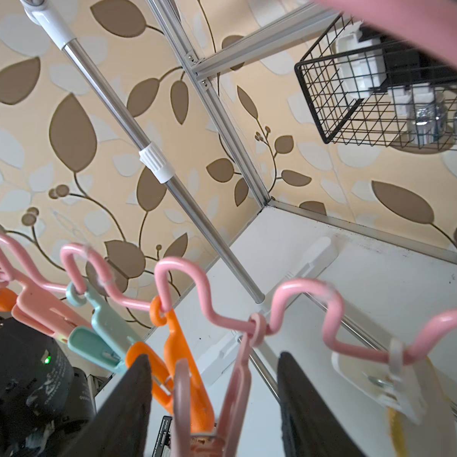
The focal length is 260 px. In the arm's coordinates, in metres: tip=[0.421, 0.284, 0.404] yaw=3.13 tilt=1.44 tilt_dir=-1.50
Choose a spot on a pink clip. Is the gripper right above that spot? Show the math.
Pink clip: at (237, 391)
Going straight down, the gripper lands at: (212, 369)
Gap right in the picture ≈ 0.007 m
Gap up in the picture ≈ -0.007 m
Picture right, in the arm's axes = (cos(yaw), sin(yaw)) = (cos(3.13), sin(3.13)) = (-1.000, 0.012)
Picture up, in the arm's axes = (-sin(yaw), cos(yaw)) = (-0.012, -1.000)
Move = gap right × picture right + gap up × picture up = 0.007 × (-1.000, 0.012) + (-0.007) × (-0.012, -1.000) = (-0.007, 0.007) m
Goal = tip + move = (0.421, 0.284) + (-0.007, 0.007) = (0.414, 0.291) m
Distance to move = √((-0.007)² + 0.007²) = 0.010 m
Lined up (within 0.02 m)? 0.010 < 0.02, so yes
